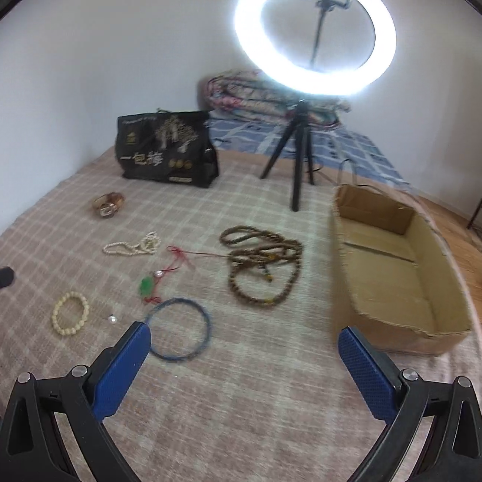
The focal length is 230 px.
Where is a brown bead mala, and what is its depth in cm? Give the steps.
Pixel: (282, 250)
Edges: (228, 259), (298, 276)
Apparent size = sqrt((298 - 228)^2 + (276 - 259)^2) = 72 px
True size: about 8.8 cm
Depth = focal length * true size / apparent size = 230 * 8.8 / 72 = 28.1 cm
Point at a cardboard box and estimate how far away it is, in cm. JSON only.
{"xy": [398, 285], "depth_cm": 26.2}
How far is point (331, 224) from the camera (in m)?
0.309
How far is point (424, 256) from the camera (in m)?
0.275
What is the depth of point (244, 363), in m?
0.194
